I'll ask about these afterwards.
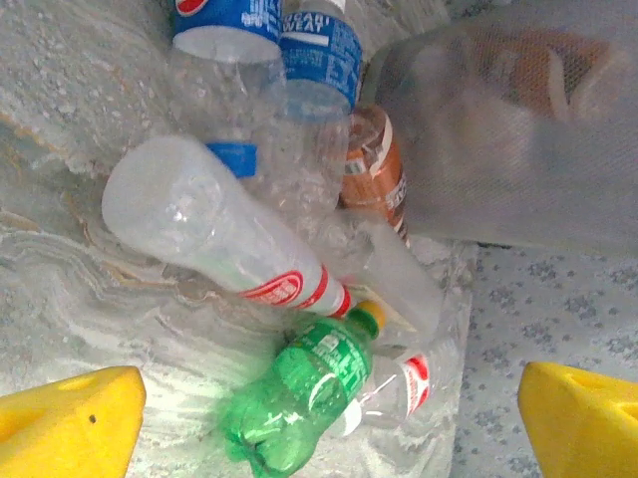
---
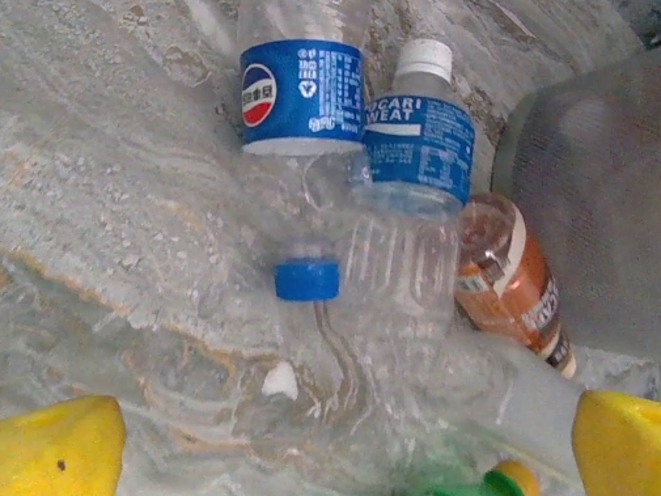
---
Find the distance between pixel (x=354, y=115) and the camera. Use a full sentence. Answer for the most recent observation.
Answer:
From where the picture was taken, pixel (x=354, y=115) is about 223 millimeters away.
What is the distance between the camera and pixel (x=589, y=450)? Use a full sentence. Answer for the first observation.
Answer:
Pixel (x=589, y=450) lies at roughly 69 millimeters from the camera.
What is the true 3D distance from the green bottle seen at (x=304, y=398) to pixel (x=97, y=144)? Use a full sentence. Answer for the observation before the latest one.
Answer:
In the real scene, the green bottle seen at (x=304, y=398) and pixel (x=97, y=144) are separated by 187 millimeters, point to point.
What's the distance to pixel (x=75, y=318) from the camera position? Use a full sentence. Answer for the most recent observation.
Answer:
Pixel (x=75, y=318) lies at roughly 208 millimeters from the camera.
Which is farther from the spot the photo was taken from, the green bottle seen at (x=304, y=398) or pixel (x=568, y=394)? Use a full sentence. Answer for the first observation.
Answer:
Comparing pixel (x=568, y=394) and the green bottle seen at (x=304, y=398), the more distant object is the green bottle seen at (x=304, y=398).
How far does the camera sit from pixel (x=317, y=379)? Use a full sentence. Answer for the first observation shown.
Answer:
By my estimate, pixel (x=317, y=379) is 257 millimeters from the camera.
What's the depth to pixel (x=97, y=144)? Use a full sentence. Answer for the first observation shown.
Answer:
Pixel (x=97, y=144) sits 189 millimeters from the camera.
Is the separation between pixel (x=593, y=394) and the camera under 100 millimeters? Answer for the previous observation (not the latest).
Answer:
Yep
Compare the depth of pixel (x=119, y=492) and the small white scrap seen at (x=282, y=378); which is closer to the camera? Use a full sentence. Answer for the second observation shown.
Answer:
Comparing pixel (x=119, y=492) with the small white scrap seen at (x=282, y=378), the nearer to the camera is pixel (x=119, y=492).
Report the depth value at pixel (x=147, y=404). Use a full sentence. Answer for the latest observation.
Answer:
Pixel (x=147, y=404) appears at a camera distance of 223 millimeters.
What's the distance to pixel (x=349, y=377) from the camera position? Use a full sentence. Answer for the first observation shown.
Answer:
The camera is separated from pixel (x=349, y=377) by 270 millimeters.
